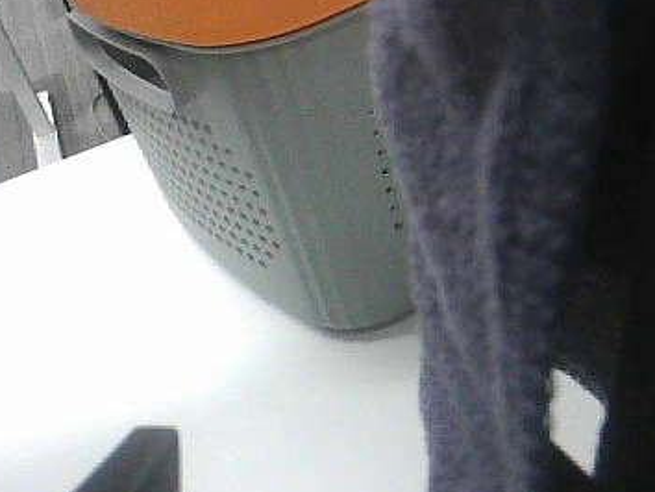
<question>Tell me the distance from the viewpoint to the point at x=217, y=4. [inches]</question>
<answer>14.0 inches</answer>
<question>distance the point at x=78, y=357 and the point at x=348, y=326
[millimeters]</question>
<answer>176 millimeters</answer>
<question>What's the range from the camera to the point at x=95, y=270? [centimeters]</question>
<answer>60.0 centimeters</answer>
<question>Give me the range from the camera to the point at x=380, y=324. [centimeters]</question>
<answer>47.1 centimeters</answer>
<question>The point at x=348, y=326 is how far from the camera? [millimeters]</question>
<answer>464 millimeters</answer>
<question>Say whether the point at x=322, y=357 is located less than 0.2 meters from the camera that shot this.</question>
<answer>No</answer>
